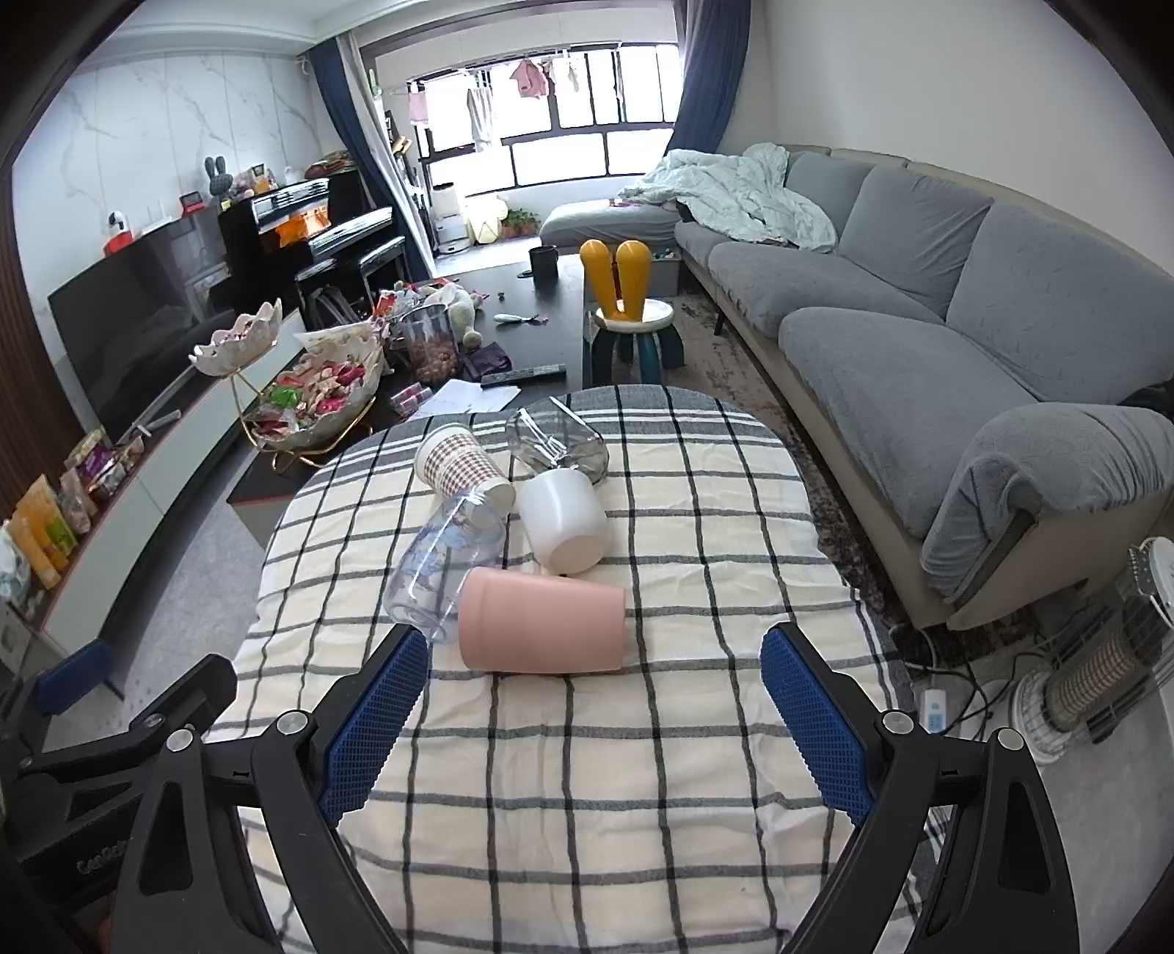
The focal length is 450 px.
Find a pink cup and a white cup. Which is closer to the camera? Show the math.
Pink cup: pixel (515, 621), depth ≈ 27.8 cm
White cup: pixel (560, 511), depth ≈ 35.2 cm
Depths: 27.8 < 35.2
Answer: pink cup
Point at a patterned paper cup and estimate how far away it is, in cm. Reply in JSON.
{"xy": [454, 465], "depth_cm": 40.4}
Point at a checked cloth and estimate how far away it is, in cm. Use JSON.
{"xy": [646, 806], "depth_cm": 23.8}
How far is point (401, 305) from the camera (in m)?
1.059
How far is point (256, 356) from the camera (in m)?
0.570
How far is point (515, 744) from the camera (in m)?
0.276
